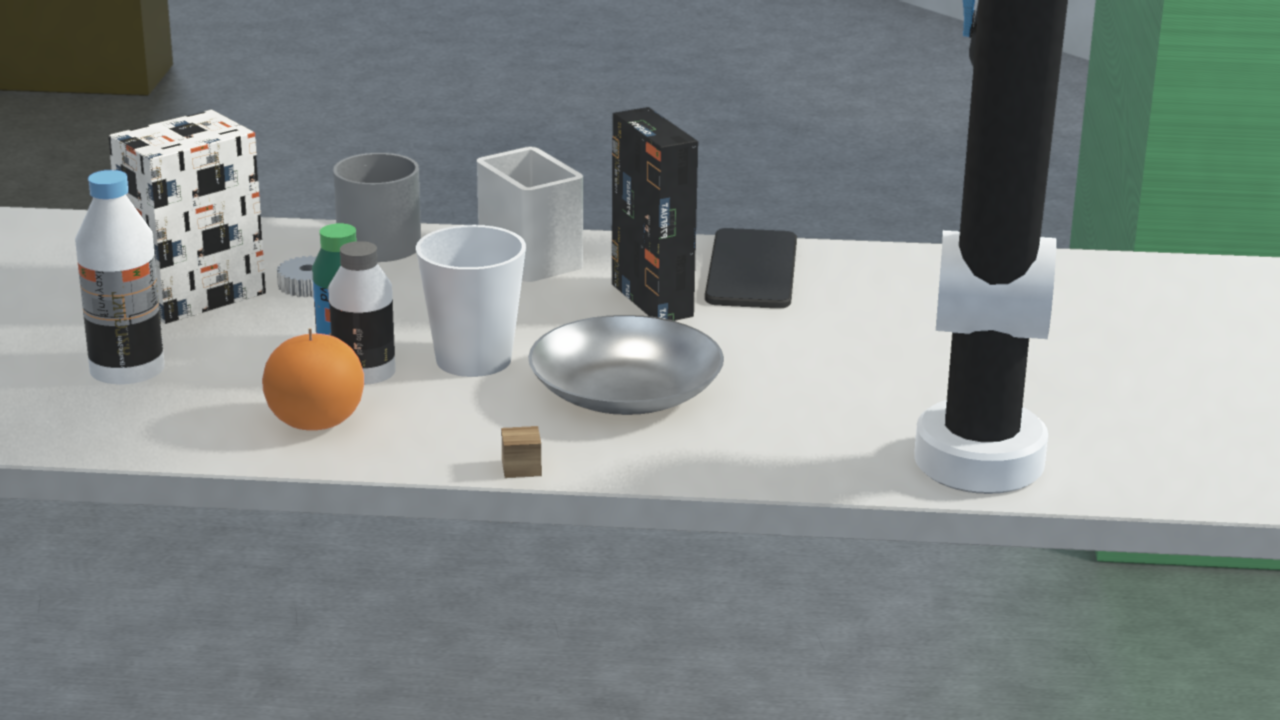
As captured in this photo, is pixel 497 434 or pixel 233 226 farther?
pixel 233 226

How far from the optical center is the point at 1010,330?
1.647 m

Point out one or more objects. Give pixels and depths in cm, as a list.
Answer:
- bin [534,208]: 199.8 cm

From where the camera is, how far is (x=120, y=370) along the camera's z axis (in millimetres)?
1833

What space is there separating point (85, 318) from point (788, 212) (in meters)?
2.276

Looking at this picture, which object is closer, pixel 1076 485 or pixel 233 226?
pixel 1076 485

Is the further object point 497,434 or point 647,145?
point 647,145

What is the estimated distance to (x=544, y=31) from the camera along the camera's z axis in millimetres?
4873

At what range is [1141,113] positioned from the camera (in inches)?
106.84

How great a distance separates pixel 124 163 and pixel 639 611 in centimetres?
111.1

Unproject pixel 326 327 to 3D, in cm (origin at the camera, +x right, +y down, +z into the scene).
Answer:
(-26.3, -2.7, 187.6)

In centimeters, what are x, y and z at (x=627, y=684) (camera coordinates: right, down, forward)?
(-1.5, 38.8, 266.6)

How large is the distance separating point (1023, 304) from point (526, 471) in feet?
1.296

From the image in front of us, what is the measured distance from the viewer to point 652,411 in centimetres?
177.5

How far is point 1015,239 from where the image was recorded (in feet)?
5.244

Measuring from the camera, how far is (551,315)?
1.966 meters

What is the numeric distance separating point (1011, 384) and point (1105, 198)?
1.378m

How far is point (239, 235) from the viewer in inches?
77.09
